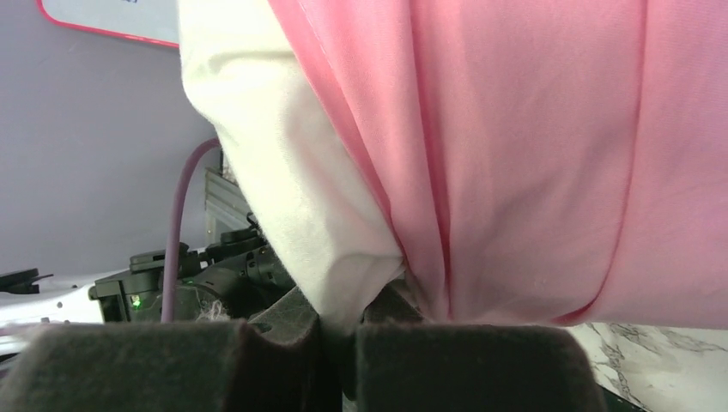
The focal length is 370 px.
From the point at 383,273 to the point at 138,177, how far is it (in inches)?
28.38

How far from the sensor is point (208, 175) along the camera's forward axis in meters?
0.772

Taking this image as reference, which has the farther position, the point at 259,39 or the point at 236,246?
the point at 236,246

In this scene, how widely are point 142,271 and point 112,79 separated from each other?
0.427 m

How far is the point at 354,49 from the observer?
0.084 meters

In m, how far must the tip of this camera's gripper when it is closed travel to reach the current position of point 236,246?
0.379

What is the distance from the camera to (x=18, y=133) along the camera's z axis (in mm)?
533

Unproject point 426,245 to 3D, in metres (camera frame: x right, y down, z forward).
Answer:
(0.016, 0.010, 0.099)

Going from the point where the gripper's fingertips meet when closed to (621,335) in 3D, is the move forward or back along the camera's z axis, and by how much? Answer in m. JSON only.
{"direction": "forward", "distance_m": 0.175}

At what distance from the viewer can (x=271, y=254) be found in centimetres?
33.7

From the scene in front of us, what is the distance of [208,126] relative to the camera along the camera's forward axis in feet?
2.402

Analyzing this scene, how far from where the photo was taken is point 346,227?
0.087 meters

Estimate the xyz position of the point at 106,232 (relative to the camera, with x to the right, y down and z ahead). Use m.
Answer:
(-0.473, 0.043, 0.670)

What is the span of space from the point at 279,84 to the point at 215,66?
20mm

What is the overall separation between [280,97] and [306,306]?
49mm

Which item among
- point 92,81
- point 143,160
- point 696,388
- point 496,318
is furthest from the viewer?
point 143,160

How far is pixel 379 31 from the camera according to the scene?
0.272 ft

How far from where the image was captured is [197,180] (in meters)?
0.773

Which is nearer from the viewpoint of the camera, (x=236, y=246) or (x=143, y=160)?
(x=236, y=246)

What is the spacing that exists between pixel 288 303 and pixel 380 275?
0.93 inches

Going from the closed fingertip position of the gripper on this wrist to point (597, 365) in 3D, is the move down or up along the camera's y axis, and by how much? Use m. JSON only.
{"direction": "down", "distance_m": 0.127}

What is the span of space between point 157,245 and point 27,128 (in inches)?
11.68

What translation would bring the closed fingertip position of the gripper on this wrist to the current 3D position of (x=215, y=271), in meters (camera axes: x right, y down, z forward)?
(-0.110, 0.029, 0.133)

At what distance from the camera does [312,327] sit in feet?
0.246

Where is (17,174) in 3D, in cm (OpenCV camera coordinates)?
(-52.2, -5.0, 55.0)

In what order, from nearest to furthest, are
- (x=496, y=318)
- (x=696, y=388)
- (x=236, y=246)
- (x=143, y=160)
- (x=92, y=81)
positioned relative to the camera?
(x=496, y=318) → (x=696, y=388) → (x=236, y=246) → (x=92, y=81) → (x=143, y=160)

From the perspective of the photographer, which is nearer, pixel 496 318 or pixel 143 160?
pixel 496 318
